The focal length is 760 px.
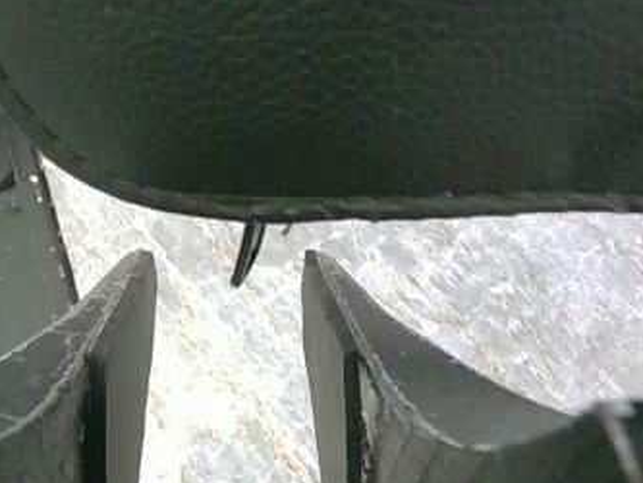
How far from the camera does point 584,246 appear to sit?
1.206ft

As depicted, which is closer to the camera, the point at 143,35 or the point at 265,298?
the point at 143,35

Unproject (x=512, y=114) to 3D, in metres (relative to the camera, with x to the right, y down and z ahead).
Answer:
(0.023, -0.015, 0.093)

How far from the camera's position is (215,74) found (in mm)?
90

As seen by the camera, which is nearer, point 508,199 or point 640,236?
point 508,199

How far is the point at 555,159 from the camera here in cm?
9.7

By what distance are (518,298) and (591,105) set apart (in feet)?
0.884

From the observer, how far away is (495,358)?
13.28 inches

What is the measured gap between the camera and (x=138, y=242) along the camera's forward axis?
345 mm

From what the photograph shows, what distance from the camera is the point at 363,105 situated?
9.2 centimetres

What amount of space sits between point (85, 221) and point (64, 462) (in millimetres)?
295

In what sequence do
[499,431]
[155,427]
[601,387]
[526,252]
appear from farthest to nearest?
[526,252], [601,387], [155,427], [499,431]

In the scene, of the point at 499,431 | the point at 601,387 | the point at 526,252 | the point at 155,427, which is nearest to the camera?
the point at 499,431

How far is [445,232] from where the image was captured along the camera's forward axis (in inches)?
14.35

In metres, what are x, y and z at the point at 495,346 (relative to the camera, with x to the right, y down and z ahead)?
(0.074, 0.044, 0.340)

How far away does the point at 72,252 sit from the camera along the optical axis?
1.115 feet

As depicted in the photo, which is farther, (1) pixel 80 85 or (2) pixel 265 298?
(2) pixel 265 298

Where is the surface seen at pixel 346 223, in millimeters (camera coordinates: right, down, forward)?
(11, -9, 362)

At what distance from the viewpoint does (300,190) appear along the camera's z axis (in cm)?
10.2

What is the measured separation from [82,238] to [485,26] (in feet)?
0.954

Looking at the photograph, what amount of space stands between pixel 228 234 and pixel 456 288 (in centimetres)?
10.6

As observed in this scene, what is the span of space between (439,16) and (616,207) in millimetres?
37

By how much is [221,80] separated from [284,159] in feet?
0.047
